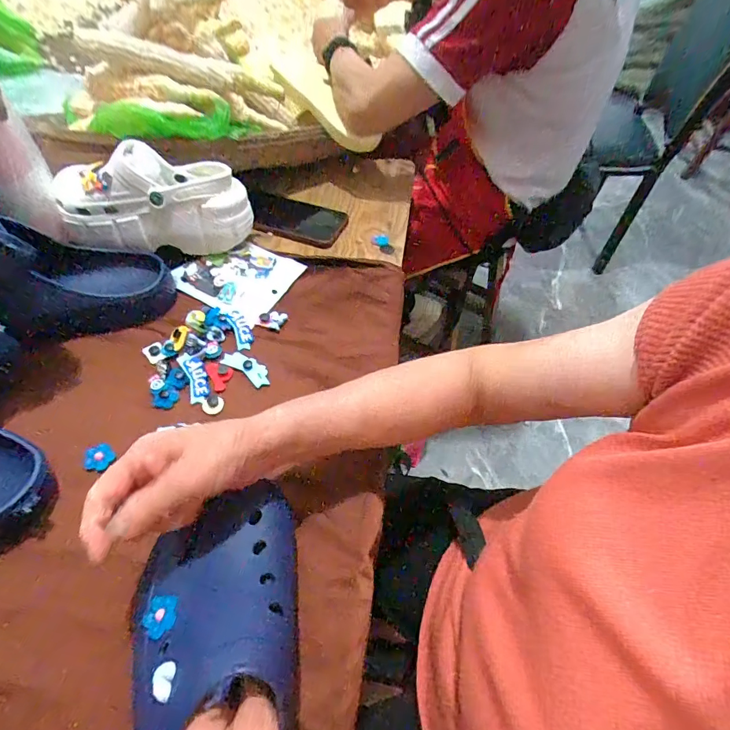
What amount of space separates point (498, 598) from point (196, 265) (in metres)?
0.49

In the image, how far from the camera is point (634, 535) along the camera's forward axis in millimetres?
222

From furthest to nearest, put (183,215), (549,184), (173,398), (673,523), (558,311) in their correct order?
(558,311)
(549,184)
(183,215)
(173,398)
(673,523)

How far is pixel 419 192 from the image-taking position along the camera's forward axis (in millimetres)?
774

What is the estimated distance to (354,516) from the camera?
15.88 inches

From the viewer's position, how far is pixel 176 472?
285 mm

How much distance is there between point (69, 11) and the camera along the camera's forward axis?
3.063ft

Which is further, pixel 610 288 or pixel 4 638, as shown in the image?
pixel 610 288

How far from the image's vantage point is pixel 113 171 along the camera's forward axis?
50.4 cm

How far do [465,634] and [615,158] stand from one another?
4.457 feet

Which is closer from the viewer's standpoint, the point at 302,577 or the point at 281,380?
the point at 302,577

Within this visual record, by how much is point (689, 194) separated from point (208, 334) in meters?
2.44

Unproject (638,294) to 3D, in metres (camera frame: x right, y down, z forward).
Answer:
(1.064, -0.273, 1.721)

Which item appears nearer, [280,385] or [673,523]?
[673,523]

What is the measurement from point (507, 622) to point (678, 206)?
238.5 cm

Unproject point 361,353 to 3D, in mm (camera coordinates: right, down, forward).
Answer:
(-4, -13, 513)

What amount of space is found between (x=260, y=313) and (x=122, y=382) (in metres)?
0.17

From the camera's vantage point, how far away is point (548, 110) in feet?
2.15

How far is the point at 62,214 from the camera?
53.5 cm

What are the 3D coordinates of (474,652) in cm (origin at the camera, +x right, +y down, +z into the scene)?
(7.8, 20.5, 31.6)

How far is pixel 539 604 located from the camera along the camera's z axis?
25.2 cm

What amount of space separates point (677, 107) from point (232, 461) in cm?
190.0

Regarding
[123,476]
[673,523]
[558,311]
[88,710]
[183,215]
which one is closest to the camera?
[673,523]
